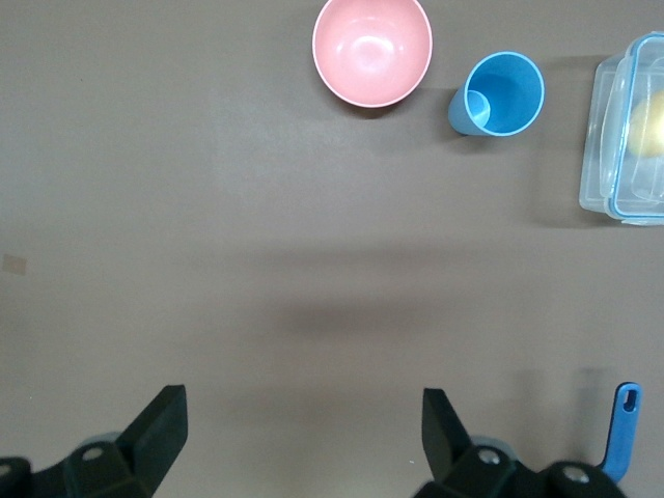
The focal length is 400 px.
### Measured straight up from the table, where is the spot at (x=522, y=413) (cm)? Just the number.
0.0

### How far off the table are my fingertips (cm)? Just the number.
38.1

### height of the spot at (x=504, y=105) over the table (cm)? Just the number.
3.7

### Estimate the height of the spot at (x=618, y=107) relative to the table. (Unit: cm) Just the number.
6.1

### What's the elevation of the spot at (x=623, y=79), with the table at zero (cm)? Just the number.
6.4

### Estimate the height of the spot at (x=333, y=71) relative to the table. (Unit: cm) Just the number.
2.4

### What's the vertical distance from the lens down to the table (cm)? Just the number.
53.3

